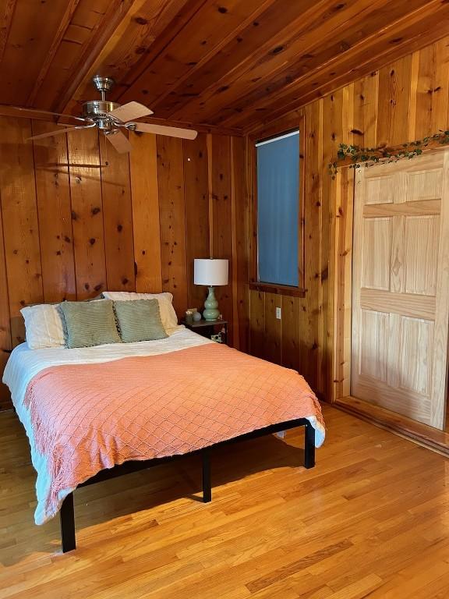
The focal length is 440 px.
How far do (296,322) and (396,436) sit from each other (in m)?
1.38

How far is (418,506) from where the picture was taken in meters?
2.29

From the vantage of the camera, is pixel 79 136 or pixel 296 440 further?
pixel 79 136

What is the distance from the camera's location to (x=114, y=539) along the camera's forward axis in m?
2.11

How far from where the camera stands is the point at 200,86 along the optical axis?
11.2 ft

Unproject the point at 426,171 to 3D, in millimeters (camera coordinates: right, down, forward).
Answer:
(1363, -859, 2943)

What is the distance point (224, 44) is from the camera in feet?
9.01

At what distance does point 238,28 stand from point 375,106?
3.97 ft

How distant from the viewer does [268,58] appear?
2.96 metres

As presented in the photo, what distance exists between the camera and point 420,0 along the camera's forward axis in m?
2.32

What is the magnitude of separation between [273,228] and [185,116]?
135 centimetres

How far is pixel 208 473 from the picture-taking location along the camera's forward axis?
7.80 feet

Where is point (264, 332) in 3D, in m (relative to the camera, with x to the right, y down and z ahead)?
(0.42, 0.35, 4.61)

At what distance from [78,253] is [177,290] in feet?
3.39

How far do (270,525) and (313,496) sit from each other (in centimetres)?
35

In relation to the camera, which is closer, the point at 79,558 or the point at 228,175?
the point at 79,558

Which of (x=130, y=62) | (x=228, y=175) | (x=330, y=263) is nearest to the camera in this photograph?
(x=130, y=62)

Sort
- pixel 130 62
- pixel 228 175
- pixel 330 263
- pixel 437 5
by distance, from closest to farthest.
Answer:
pixel 437 5, pixel 130 62, pixel 330 263, pixel 228 175

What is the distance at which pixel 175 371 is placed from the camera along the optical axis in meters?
2.66

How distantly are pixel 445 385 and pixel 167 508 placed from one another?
1.97m

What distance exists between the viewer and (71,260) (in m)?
3.95

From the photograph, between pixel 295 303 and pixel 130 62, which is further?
pixel 295 303

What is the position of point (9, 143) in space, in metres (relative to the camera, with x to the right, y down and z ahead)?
(-1.79, -1.30, 3.65)
